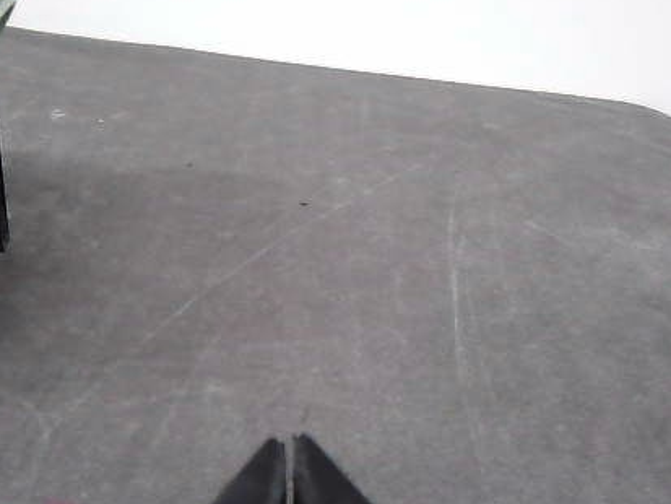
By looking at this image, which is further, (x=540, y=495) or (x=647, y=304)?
(x=647, y=304)

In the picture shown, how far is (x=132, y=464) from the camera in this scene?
0.846 ft

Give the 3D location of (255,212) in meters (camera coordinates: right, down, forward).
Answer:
(-0.047, -0.024, 0.436)

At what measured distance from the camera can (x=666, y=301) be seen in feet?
1.39

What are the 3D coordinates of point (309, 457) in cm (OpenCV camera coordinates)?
(-0.4, 3.2, 11.1)

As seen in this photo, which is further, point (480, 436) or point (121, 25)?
point (121, 25)

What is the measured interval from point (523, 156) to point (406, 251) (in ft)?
0.67

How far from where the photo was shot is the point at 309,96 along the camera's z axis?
24.78 inches

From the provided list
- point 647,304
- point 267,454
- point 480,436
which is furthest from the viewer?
point 647,304

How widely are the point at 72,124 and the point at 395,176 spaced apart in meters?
0.23

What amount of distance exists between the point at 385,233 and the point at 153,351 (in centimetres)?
17.7

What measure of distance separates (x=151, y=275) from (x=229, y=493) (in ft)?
0.90

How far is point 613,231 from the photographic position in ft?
1.62

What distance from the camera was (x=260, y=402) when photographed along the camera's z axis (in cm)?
29.7

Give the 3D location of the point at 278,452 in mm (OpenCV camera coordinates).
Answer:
(-9, 32, 116)

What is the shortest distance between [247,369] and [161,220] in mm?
133

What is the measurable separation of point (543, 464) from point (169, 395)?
0.15 m

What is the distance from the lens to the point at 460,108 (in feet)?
2.19

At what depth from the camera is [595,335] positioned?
382 mm

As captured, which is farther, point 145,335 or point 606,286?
point 606,286

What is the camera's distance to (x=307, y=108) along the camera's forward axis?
1.983 feet

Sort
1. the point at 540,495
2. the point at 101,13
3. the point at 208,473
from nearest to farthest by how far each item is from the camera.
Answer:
the point at 208,473
the point at 540,495
the point at 101,13

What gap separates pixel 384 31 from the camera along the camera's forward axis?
2.291 feet
